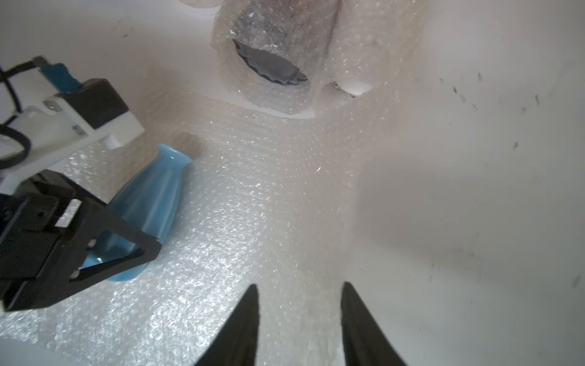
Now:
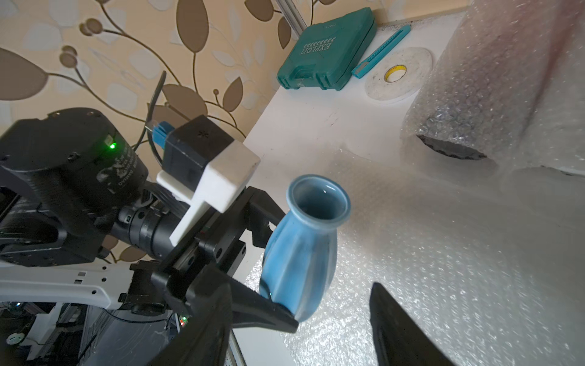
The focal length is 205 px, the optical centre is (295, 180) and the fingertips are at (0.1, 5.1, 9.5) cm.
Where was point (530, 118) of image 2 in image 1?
[330, 37]
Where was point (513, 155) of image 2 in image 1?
[320, 72]
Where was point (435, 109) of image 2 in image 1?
[246, 5]
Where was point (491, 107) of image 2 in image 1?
[300, 13]
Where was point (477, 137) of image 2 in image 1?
[290, 46]
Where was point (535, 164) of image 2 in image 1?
[334, 78]
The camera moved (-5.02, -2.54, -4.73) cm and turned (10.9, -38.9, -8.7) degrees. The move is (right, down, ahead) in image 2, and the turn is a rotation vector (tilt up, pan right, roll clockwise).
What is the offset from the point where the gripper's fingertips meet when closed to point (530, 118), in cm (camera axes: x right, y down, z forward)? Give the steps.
Same point in image 1: (330, 37)
Lens distortion: small
Without the rotation = (330, 37) rotated by (-10.9, 38.9, 8.7) degrees = (538, 58)
Parallax in y = 58 - 118 = -60 px
Pixels from centre = 58 - 180 = -122 px
Depth = (focal length * move down - pixels from centre * move ahead) / parallax = (205 * (-2.54) - (-122) * (-4.73)) / (-60) = (-520.7 - 577.06) / (-60) = -1097.76 / (-60) = 18.3 cm
Right of the camera ~ 21.0 cm
Down from the camera ~ -5.1 cm
From the fingertips = (right, down, depth) - fingertips = (21.0, -5.1, 18.3) - (0.1, 5.1, 9.5) = (20.9, -10.2, 8.8) cm
Between the fingers? no
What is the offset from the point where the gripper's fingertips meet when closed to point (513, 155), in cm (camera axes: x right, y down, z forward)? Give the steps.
Same point in image 1: (320, 72)
Lens distortion: small, but non-square pixels can throw off triangulation
Depth ~ 18.9 cm
Right of the camera ~ 20.2 cm
Down from the camera ~ -2.1 cm
From the fingertips = (right, down, depth) - fingertips = (20.2, -2.1, 18.9) - (0.1, 5.1, 9.5) = (20.1, -7.2, 9.4) cm
Between the fingers? no
